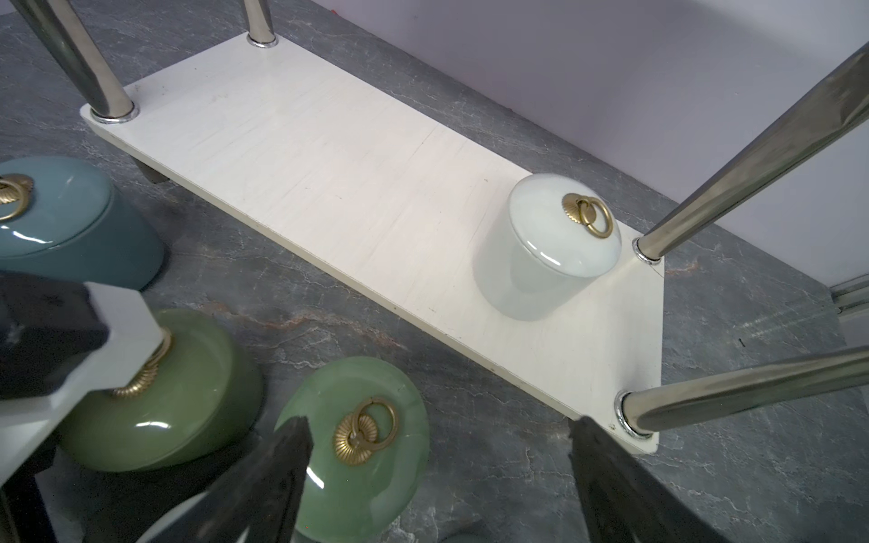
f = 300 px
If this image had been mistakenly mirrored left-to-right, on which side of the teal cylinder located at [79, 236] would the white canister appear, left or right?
left
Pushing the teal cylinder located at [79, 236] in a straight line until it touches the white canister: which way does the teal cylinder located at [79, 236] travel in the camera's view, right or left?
right
